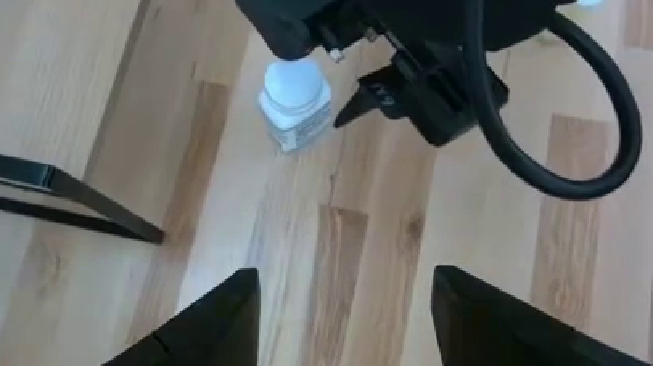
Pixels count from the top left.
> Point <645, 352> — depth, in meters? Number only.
0.397
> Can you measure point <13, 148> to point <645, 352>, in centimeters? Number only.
45.1
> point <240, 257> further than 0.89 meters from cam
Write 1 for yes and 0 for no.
0
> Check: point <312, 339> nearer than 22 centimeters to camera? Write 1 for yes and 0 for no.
0
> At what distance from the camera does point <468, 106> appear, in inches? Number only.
9.7
